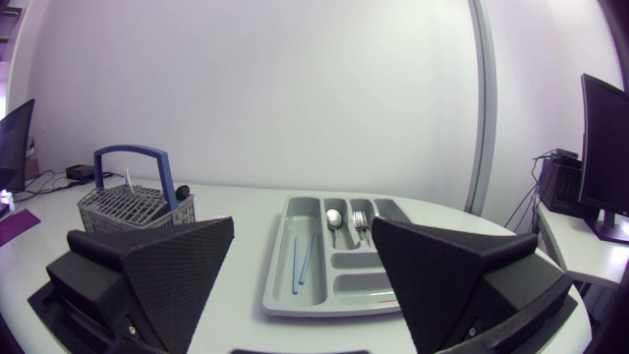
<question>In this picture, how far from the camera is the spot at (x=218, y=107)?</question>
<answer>76.5 cm</answer>
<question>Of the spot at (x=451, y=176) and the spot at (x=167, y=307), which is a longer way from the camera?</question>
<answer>the spot at (x=451, y=176)</answer>
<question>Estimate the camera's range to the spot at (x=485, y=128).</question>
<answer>52.2 cm</answer>
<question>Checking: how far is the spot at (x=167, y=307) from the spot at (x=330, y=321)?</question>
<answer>27.0 cm</answer>
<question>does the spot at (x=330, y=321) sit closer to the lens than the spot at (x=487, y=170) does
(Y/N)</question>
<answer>Y</answer>
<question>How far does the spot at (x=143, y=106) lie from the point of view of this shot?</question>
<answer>76.7 cm</answer>
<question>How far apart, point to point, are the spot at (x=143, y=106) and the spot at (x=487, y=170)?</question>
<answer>132.6 cm</answer>
